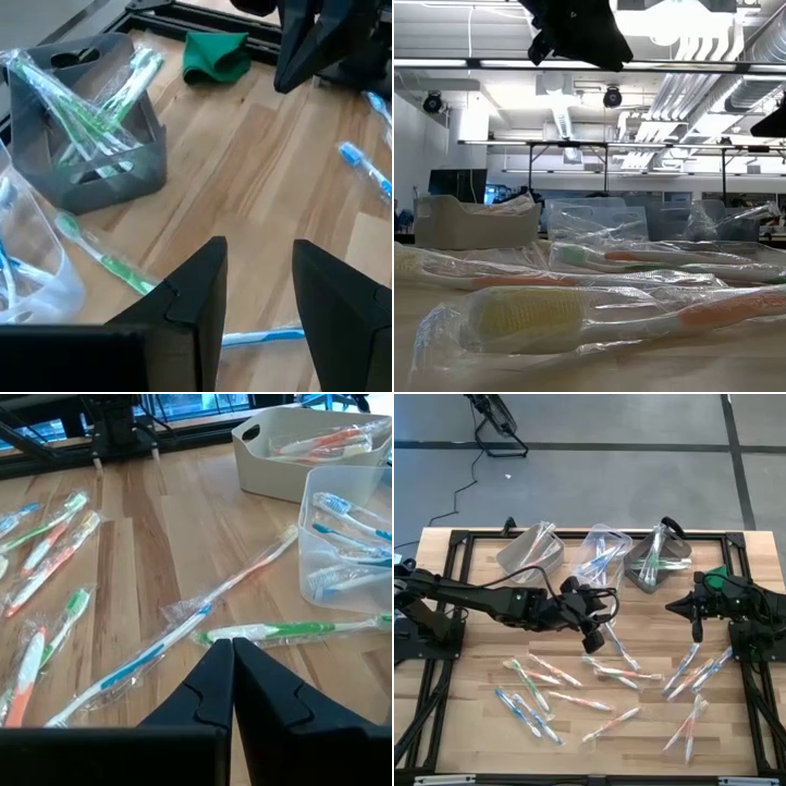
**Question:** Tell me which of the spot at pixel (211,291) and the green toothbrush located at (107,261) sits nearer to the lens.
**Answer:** the spot at pixel (211,291)

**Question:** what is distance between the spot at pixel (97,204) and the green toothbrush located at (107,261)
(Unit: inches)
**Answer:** approx. 2.6 inches

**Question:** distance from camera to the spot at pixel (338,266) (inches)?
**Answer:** approx. 3.2 inches

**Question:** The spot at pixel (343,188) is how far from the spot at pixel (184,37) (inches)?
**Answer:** approx. 13.5 inches

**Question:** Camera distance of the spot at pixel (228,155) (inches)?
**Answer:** approx. 16.4 inches

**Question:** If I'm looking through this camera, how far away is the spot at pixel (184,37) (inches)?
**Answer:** approx. 21.7 inches

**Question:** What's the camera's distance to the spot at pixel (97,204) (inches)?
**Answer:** approx. 14.8 inches

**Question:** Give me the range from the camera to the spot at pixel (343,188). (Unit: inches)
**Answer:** approx. 14.9 inches

